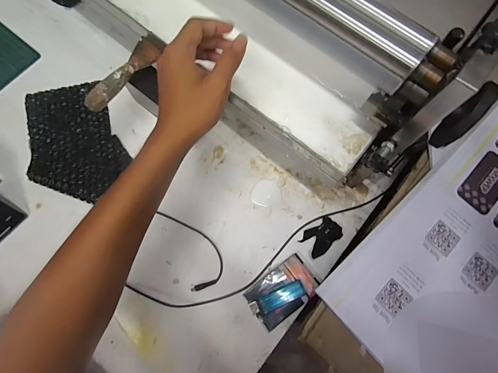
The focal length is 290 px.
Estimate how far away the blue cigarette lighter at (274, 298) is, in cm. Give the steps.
Edges: (250, 305), (300, 281)
True size: about 7.8 cm
Size in pixels = sqrt((300 - 250)^2 + (305 - 281)^2) = 55 px
Depth = focal length * true size / size in pixels = 290 * 7.8 / 55 = 41.1 cm
